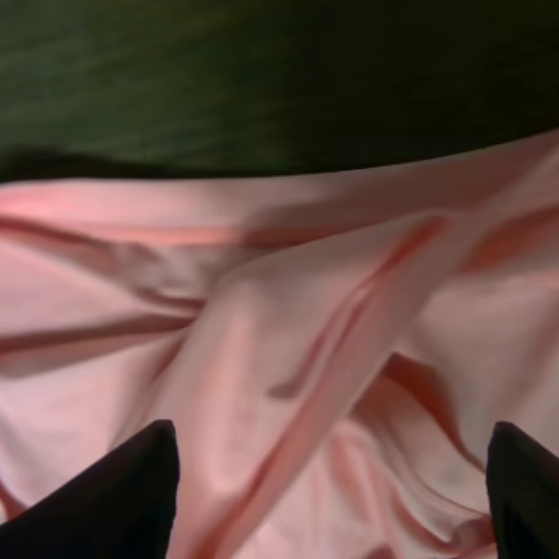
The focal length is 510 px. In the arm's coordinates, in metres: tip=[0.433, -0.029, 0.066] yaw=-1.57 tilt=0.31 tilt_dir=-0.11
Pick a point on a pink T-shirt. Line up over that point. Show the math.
Pink T-shirt: at (334, 315)
Going straight down, the gripper lands at: (326, 371)
Offset right in the picture ≈ 0.002 m
Offset up in the picture ≈ 0.016 m
Picture right, in the arm's axes = (cos(yaw), sin(yaw)) = (cos(-1.57), sin(-1.57)) = (0.001, -1.000)
Picture up, in the arm's axes = (-sin(yaw), cos(yaw)) = (1.000, 0.001)
Move = offset right × picture right + offset up × picture up = 0.002 × (0.001, -1.000) + 0.016 × (1.000, 0.001) = (0.016, -0.002) m
Goal = tip + move = (0.433, -0.029) + (0.016, -0.002) = (0.449, -0.031) m
Distance to move = √(0.016² + (-0.002)²) = 0.016 m
Lined up already (within 0.02 m)? 0.016 < 0.02, so yes
